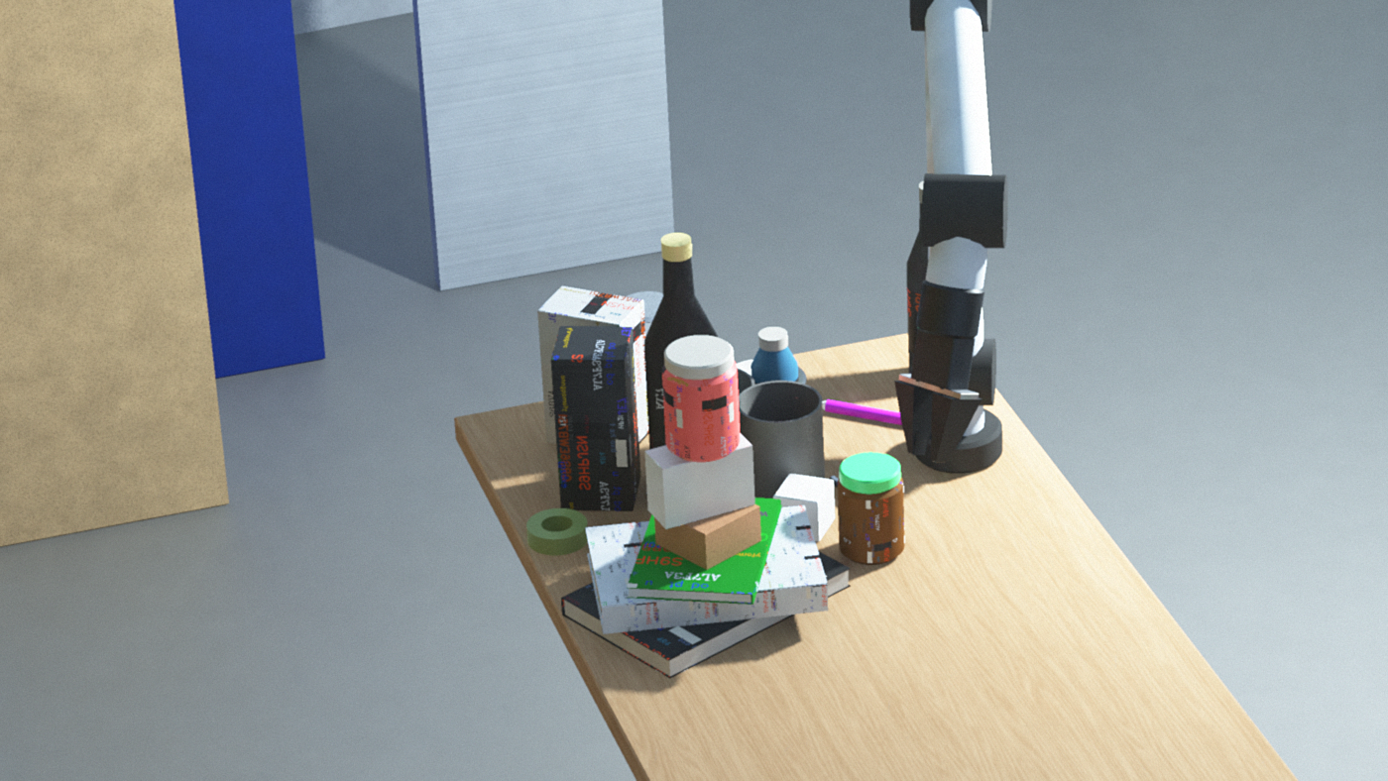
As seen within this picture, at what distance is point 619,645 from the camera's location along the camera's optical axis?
4.236 m

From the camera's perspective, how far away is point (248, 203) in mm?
5907

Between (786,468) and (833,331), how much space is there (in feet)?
5.422

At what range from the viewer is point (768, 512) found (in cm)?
432.1

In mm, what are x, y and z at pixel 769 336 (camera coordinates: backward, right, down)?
(-4520, 79, -56)

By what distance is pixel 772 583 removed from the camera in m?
4.227

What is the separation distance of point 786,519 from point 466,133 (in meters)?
1.891

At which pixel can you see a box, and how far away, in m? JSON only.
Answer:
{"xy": [596, 417], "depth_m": 4.411}

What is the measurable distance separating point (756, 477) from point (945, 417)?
1.271ft

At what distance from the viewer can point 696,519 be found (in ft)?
13.886

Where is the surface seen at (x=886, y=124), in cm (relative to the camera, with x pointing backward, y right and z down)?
(-663.7, 29.4, -40.6)

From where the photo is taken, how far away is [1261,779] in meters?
3.990

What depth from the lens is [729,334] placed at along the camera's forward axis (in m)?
6.068

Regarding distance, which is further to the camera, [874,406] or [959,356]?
[874,406]

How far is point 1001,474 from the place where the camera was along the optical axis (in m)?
4.495

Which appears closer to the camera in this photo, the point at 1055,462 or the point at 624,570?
the point at 624,570

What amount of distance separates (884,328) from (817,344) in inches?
4.04

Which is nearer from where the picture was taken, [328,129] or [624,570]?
[624,570]
